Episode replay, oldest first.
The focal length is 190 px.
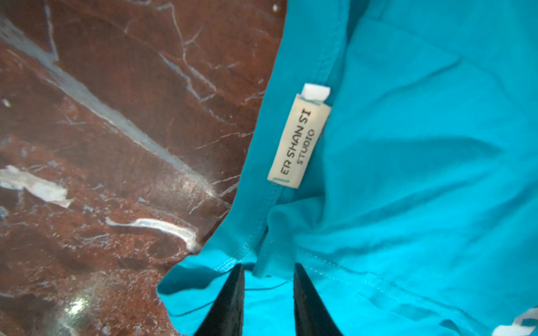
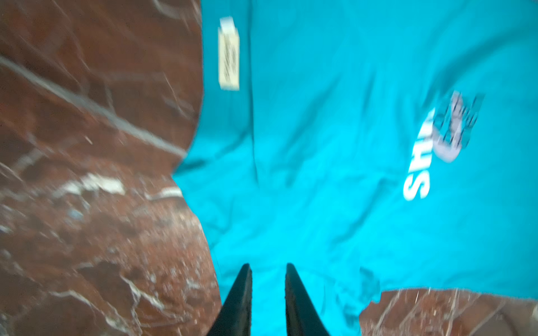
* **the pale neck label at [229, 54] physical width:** 0.7 inches
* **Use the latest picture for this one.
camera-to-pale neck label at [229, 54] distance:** 6.2 inches
